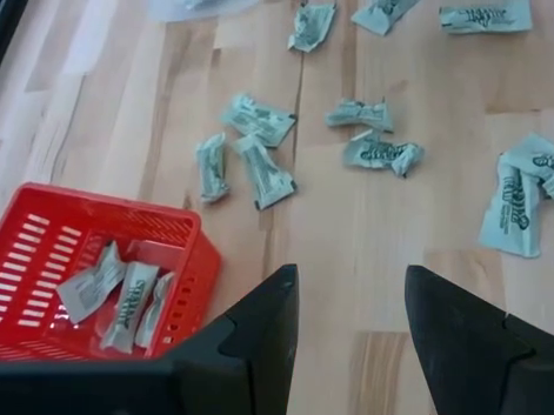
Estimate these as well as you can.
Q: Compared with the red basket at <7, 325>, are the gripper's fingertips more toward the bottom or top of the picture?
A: Top.
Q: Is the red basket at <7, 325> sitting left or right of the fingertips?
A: Left.
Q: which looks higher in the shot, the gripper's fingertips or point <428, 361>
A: The gripper's fingertips.
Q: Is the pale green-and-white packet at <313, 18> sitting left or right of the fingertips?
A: Left.
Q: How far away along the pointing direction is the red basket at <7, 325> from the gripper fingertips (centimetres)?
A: 11.7 centimetres.
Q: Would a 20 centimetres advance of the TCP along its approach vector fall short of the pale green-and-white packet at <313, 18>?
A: Yes.
